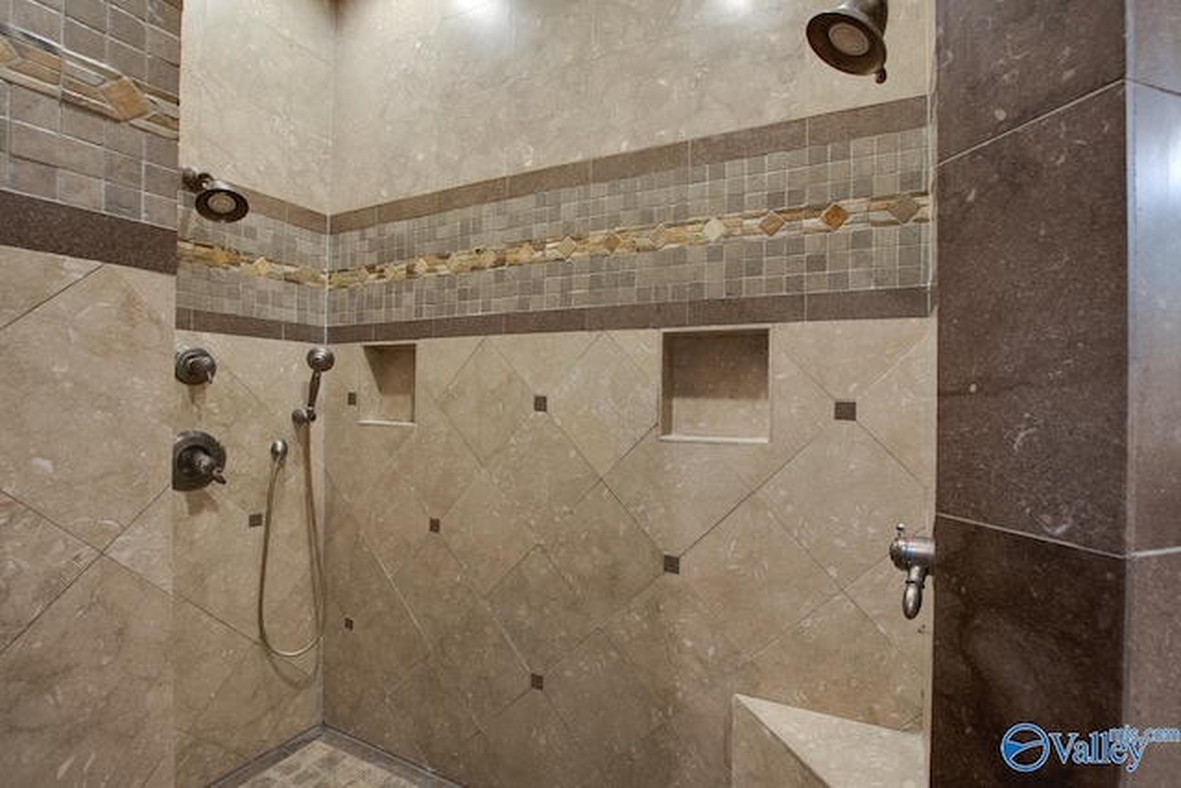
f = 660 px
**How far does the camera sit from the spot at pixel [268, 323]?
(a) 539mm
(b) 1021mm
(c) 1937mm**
(c) 1937mm

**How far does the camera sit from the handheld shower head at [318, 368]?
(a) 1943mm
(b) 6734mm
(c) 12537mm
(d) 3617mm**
(a) 1943mm

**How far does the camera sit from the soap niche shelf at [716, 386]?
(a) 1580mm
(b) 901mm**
(a) 1580mm

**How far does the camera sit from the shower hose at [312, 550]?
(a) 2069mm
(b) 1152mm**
(a) 2069mm

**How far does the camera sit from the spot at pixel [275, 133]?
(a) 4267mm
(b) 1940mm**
(b) 1940mm

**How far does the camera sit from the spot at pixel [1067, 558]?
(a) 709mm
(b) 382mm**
(a) 709mm

